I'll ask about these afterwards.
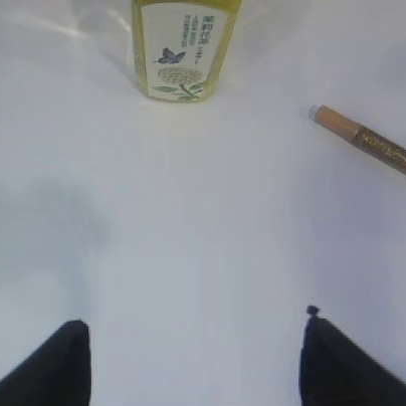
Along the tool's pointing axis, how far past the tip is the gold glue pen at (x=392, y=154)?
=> 25.8 cm
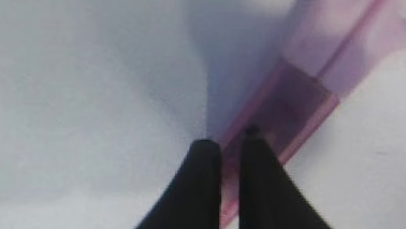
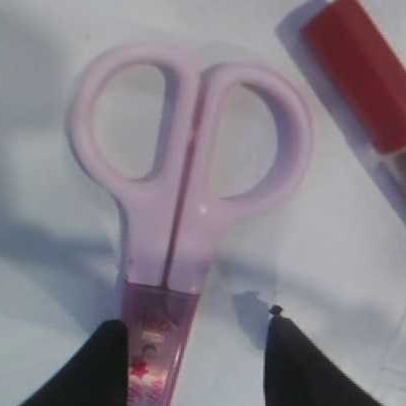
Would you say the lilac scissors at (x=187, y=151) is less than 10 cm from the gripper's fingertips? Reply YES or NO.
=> YES
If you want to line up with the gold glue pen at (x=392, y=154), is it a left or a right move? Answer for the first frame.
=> right
